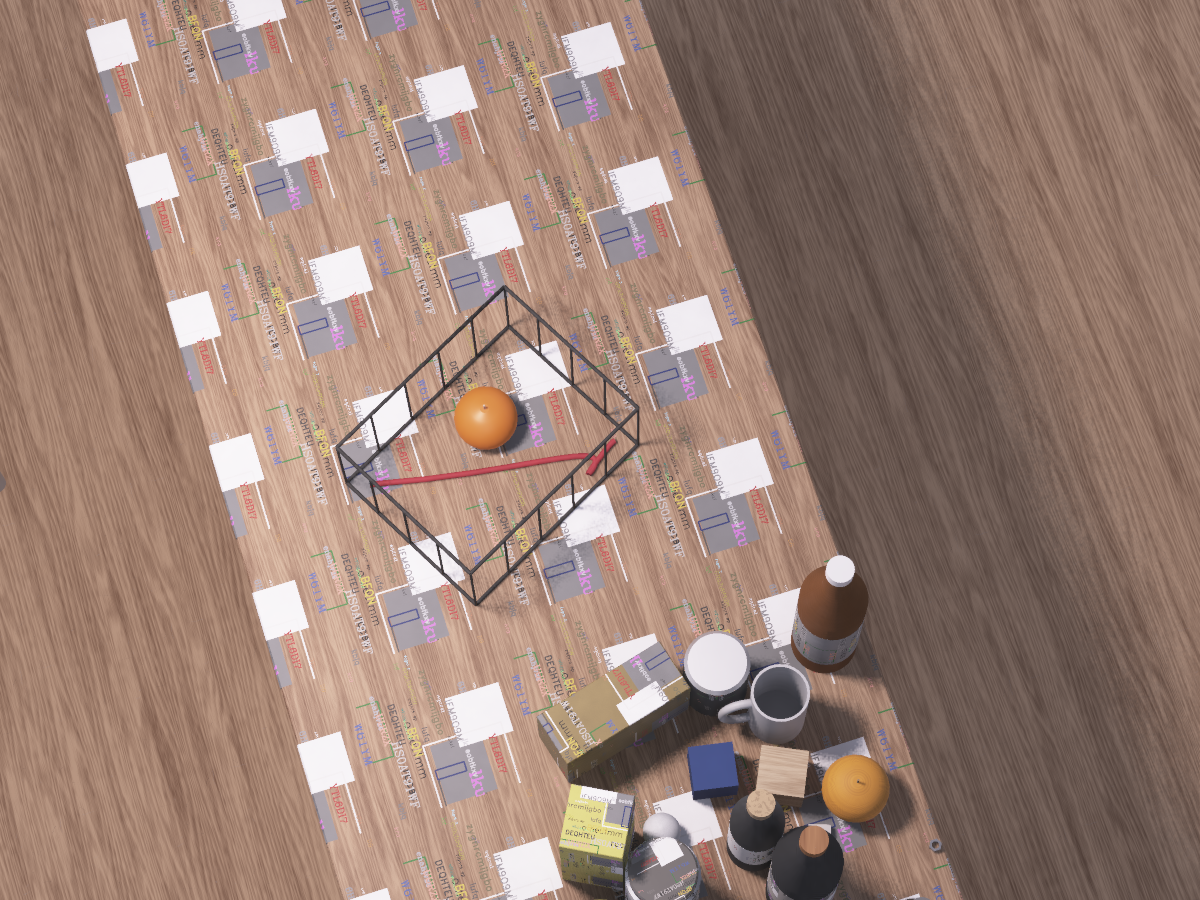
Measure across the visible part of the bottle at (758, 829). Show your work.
Physical size ≈ 5.7 cm
Edge pixels: (729, 825), (782, 834)
Size in the image = sqrt((782 - 729)^2 + (834 - 825)^2) = 54 px
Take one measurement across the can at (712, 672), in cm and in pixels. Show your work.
Physical size ≈ 7.2 cm
Edge pixels: (683, 670), (748, 676)
Size in the image = sqrt((748 - 683)^2 + (676 - 670)^2) = 65 px
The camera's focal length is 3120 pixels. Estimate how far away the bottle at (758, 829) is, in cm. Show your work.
Distance = focal length * physical size / size in the image = 3120 * 5.7 / 54 = 329.3 cm
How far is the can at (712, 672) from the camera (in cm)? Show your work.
Distance = focal length * physical size / size in the image = 3120 * 7.2 / 65 = 345.6 cm
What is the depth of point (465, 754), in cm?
354.5
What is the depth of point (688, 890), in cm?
334.6
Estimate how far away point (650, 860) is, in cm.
335.6
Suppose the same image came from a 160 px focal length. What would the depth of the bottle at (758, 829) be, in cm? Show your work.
Distance = focal length * physical size / size in the image = 160 * 5.7 / 54 = 16.9 cm
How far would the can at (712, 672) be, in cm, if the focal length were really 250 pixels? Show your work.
Distance = focal length * physical size / size in the image = 250 * 7.2 / 65 = 27.7 cm
